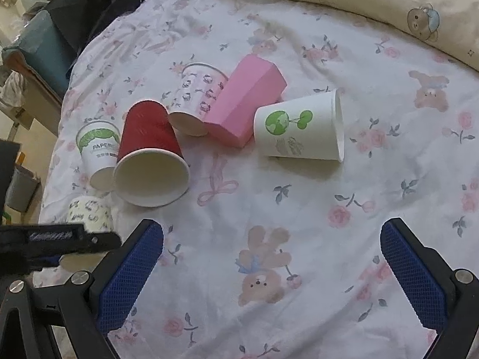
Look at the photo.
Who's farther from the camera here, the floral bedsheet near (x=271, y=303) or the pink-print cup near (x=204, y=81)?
Farther: the pink-print cup

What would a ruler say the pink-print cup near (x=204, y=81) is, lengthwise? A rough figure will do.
9 cm, roughly.

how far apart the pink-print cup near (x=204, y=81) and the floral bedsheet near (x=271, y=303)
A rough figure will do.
approx 25 cm

